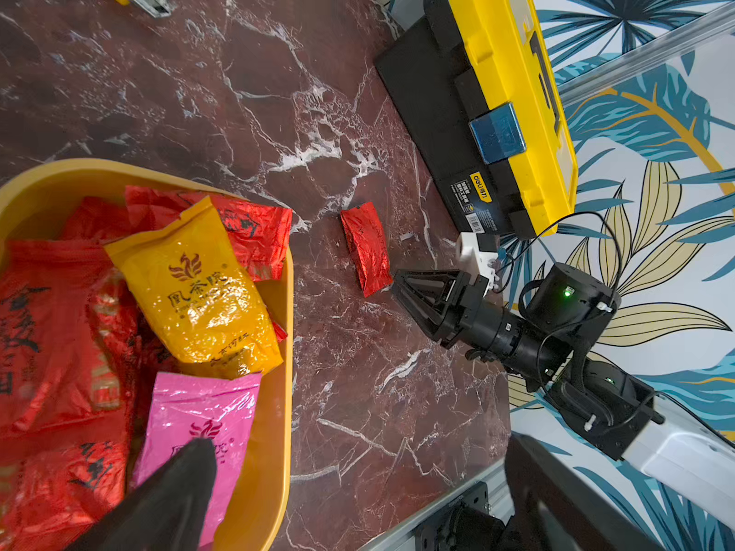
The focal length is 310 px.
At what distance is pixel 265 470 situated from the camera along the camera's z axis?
0.743 feet

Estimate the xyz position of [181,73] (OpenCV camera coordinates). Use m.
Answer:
(-0.162, -0.165, 0.263)

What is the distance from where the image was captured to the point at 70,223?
0.581ft

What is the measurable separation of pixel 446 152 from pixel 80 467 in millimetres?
514

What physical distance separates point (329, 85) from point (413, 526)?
0.552 metres

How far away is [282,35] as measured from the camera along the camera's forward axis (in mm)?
346

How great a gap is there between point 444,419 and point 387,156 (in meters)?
0.393

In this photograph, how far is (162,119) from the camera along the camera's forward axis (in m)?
0.249

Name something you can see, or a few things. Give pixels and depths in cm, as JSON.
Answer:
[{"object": "mustard-yellow plastic storage box", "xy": [38, 196], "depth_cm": 16.0}, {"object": "pink sachet", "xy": [200, 415], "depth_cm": 16.6}]

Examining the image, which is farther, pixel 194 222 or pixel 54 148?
pixel 54 148

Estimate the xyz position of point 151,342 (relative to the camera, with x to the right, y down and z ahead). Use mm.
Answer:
(-123, 36, 172)

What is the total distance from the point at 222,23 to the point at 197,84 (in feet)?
0.240

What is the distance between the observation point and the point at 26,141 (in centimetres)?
19.1

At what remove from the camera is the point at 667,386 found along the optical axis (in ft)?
1.838

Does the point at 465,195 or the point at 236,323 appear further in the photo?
the point at 465,195

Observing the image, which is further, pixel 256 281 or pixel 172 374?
pixel 256 281

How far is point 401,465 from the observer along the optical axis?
1.354 ft

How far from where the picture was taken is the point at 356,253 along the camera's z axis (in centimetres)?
36.5
